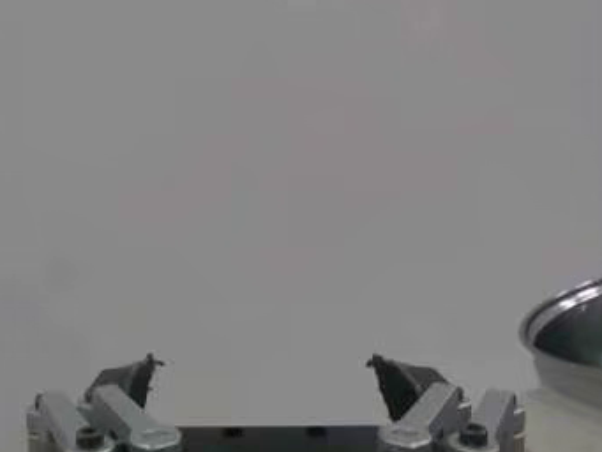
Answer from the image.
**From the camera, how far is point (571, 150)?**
67.5 cm

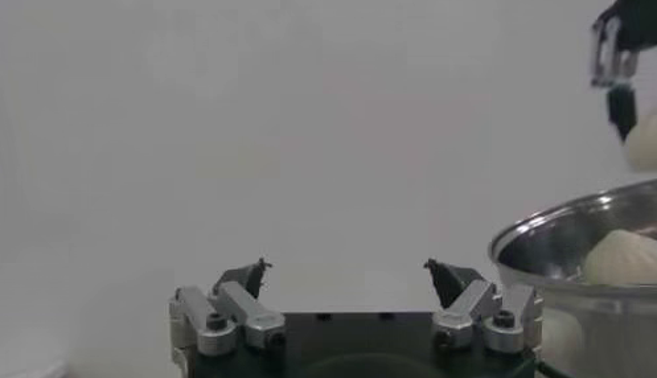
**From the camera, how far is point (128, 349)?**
70.1 cm

